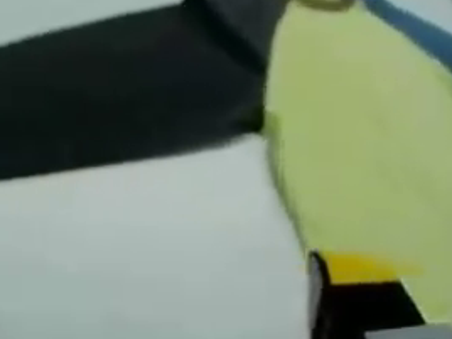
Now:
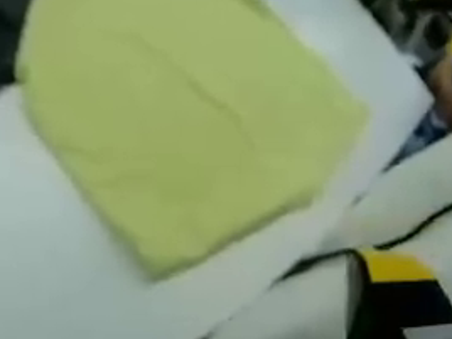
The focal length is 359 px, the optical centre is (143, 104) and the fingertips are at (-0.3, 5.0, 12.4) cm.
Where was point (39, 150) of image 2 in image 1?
[281, 221]
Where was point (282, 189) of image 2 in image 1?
out of view
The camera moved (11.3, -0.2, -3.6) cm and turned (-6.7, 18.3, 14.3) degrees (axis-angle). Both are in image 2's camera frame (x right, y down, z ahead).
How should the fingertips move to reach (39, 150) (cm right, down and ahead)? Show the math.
Same point in image 1: (281, 221)
Lens distortion: too large to triangulate
Depth by eye ≈ 27.1 cm
Right of the camera ≈ -8.1 cm
Down from the camera ≈ 3.6 cm
Offset = (right, down, depth) - fingertips = (-8.1, 3.6, 27.1) - (-0.3, 5.0, 12.4) = (-7.8, -1.4, 14.7) cm
Would the fingertips close on that exact spot? no
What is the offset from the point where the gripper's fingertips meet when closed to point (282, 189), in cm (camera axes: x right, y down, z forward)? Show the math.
Same point in image 1: out of view, so can't triangulate
Depth by eye ≈ 31.7 cm
Right of the camera ≈ 13.2 cm
Down from the camera ≈ 8.1 cm
Offset = (right, down, depth) - fingertips = (13.2, 8.1, 31.7) - (-0.3, 5.0, 12.4) = (13.5, 3.1, 19.3) cm
Would the fingertips close on that exact spot? no
